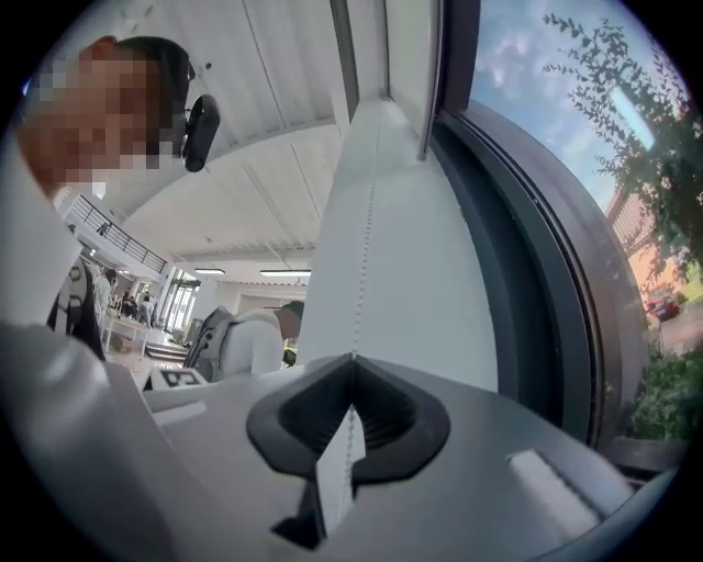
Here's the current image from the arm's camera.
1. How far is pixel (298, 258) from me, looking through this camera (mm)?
The depth is 3012 mm.
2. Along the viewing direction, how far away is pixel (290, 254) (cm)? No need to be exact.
Approximately 305 cm.
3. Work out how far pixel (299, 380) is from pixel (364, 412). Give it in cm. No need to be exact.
About 5 cm apart.
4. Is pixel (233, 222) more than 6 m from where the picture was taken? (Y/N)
N
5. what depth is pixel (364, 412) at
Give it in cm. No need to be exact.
Roughly 9 cm from the viewpoint.
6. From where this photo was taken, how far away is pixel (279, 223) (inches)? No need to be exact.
Roughly 96 in from the viewpoint.
